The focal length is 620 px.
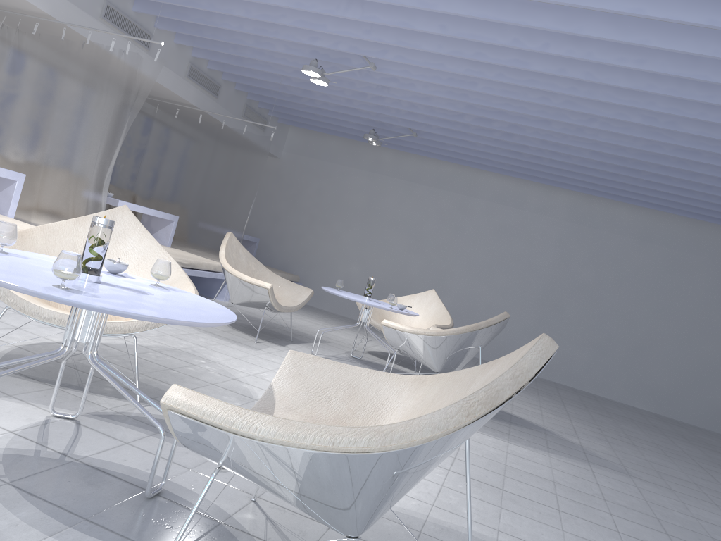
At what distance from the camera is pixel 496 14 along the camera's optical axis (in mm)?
3809

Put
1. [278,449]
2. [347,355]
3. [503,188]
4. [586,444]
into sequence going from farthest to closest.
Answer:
[503,188]
[347,355]
[586,444]
[278,449]

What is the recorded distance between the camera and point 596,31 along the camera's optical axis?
3.65 metres

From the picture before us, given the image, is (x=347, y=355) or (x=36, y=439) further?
(x=347, y=355)

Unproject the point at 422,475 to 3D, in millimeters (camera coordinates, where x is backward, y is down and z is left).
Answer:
(-1327, 435, -131)

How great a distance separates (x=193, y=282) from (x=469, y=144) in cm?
353

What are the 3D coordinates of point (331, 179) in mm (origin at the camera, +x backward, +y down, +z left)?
(-9305, -1359, 435)

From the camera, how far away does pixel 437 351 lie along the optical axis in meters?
4.28

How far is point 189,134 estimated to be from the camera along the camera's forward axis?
704cm

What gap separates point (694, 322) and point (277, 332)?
552 centimetres

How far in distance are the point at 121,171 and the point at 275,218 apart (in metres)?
2.71

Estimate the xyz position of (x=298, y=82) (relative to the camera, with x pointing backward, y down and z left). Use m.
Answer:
(-6.77, -2.03, 0.67)

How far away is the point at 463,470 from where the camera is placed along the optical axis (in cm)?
292

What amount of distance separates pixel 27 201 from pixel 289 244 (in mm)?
4771

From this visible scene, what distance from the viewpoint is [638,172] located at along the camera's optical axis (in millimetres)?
6497

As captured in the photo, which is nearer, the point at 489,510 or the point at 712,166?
the point at 489,510

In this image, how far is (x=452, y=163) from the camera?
29.1 feet

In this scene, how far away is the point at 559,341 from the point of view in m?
8.35

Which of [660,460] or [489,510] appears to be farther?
[660,460]

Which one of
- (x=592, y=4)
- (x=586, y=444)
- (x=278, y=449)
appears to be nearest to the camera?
(x=278, y=449)

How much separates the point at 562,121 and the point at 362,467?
484cm

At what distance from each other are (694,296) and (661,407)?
1482mm

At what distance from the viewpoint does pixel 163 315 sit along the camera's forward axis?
1.59 meters
